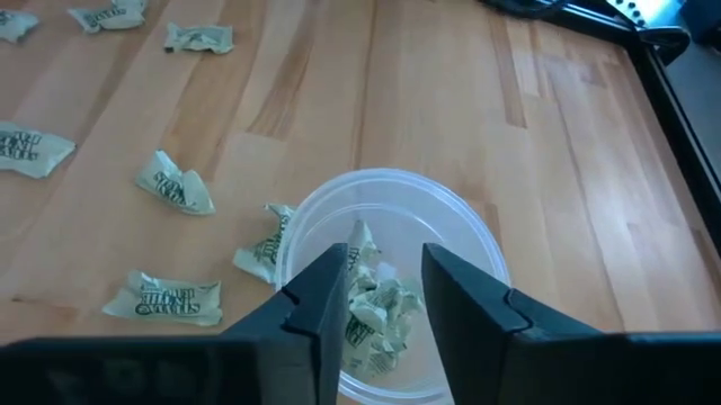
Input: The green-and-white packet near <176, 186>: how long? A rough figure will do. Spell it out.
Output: five centimetres
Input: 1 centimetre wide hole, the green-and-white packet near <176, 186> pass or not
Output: nope
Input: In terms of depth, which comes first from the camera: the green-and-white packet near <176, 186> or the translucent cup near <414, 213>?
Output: the translucent cup
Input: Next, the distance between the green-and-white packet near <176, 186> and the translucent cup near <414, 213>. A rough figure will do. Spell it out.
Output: fifteen centimetres
